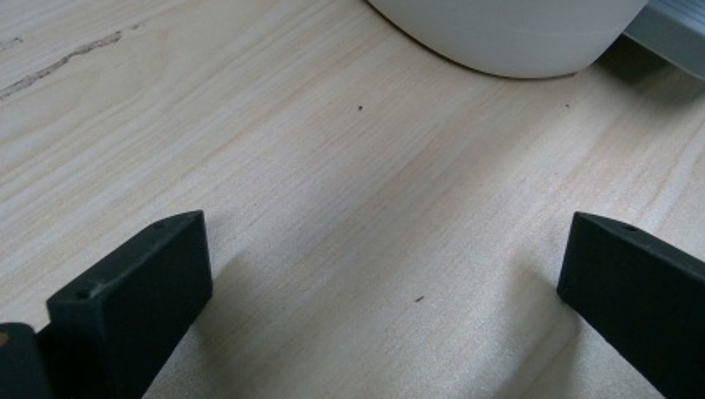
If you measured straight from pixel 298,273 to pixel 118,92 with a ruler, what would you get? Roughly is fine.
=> 10 centimeters.
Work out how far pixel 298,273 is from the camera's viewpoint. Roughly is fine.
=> 10 centimeters.
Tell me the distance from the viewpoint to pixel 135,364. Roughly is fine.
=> 6 centimeters.
